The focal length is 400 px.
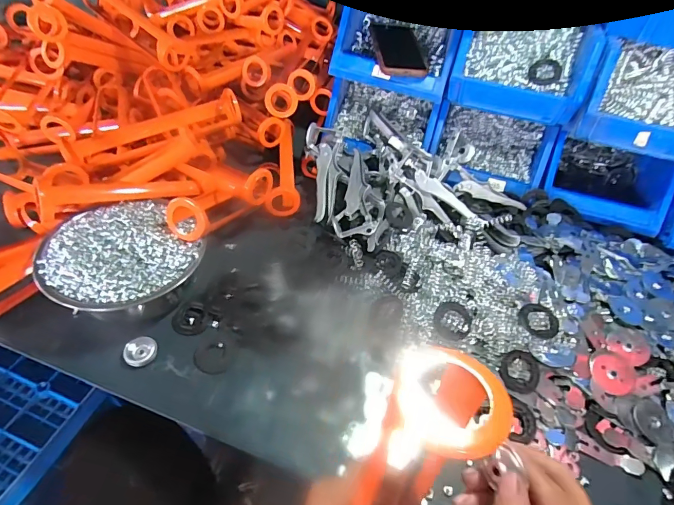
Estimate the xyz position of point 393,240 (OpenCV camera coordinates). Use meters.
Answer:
(0.083, -0.017, 0.591)

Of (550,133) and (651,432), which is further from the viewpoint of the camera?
(550,133)

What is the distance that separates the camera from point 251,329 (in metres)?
0.502

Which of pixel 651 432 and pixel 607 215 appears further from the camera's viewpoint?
pixel 607 215

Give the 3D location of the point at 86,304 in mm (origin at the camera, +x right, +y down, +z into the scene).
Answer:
(-267, 55, 429)

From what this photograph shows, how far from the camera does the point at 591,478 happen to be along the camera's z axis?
0.422 meters

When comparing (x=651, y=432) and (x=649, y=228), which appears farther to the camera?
(x=649, y=228)

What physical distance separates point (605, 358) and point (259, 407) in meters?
0.421

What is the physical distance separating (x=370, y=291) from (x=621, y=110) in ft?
1.510

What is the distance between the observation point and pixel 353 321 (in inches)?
20.44

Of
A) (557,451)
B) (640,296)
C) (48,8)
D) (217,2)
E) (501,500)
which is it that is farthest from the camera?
(217,2)

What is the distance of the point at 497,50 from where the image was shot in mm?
655

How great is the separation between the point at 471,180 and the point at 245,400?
0.481 meters

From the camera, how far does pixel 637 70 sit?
60.8cm

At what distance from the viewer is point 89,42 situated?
72.9 cm

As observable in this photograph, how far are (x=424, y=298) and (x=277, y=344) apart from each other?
19.3cm

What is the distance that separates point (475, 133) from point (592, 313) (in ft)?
1.239

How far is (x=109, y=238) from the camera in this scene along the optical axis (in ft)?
1.575

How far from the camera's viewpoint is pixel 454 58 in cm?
63.5

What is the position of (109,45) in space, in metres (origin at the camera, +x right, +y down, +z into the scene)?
(-0.429, -0.390, 0.759)

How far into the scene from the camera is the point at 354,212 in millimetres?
615

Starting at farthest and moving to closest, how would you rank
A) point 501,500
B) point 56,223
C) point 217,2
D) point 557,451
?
1. point 217,2
2. point 56,223
3. point 557,451
4. point 501,500

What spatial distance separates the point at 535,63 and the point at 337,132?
33.1 centimetres
